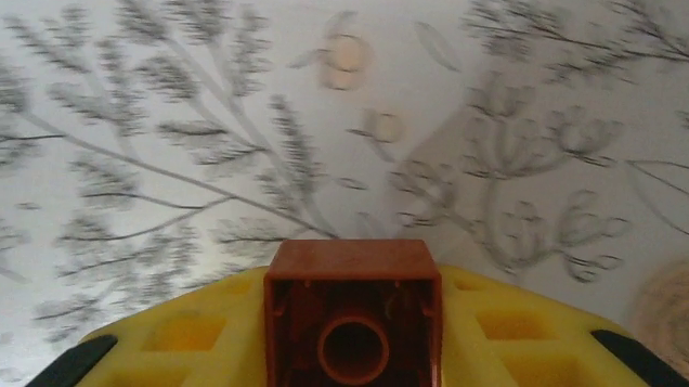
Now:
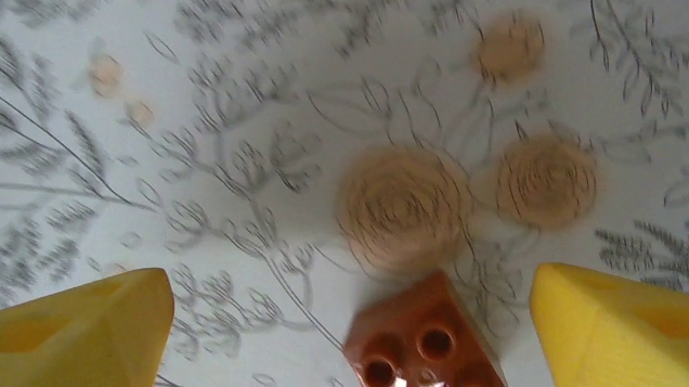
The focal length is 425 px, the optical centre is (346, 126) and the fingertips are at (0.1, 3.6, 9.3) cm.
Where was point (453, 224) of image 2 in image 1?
out of view
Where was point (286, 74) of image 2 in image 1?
[606, 130]
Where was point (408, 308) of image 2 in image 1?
out of view
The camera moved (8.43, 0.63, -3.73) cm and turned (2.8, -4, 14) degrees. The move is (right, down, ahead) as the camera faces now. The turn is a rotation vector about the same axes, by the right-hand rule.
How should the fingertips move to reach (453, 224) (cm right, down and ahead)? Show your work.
In image 1: out of view, so can't triangulate
Depth by eye: about 12.2 cm
Right of the camera = (x - centre x) * depth / focal length = (453 - 346) * 12.2 / 425 = 3.1 cm
Down from the camera = (y - centre y) * depth / focal length = (224 - 126) * 12.2 / 425 = 2.8 cm
From the fingertips = (right, down, depth) - fingertips = (3.1, 2.8, 12.2) - (0.1, 3.6, 9.3) = (3.0, -0.8, 2.9) cm
If I closed now, would that point be between the fingertips? no
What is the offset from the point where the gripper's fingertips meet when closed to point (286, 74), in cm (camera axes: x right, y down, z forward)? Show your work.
In image 1: (606, 130)
Lens distortion: small
Without the rotation = (606, 130) rotated by (-2.8, 4, -14) degrees = (643, 82)
Shift in x = 643 - 286 = 357 px
Pixels from centre = 643 - 346 = 297 px
Depth = (focal length * move right - pixels from centre * move ahead) / shift = (425 * 8.43 - 297 * (-3.73)) / 357 = (3582.75 - (-1107.81)) / 357 = 4690.56 / 357 = 13.1 cm
Right of the camera = (x - centre x) * depth / focal length = (286 - 346) * 13.1 / 425 = -1.8 cm
Down from the camera = (y - centre y) * depth / focal length = (74 - 126) * 13.1 / 425 = -1.6 cm
From the fingertips = (right, down, depth) - fingertips = (-1.8, -1.6, 13.1) - (0.1, 3.6, 9.3) = (-1.9, -5.2, 3.8) cm
If I closed now, would that point be between the fingertips? no
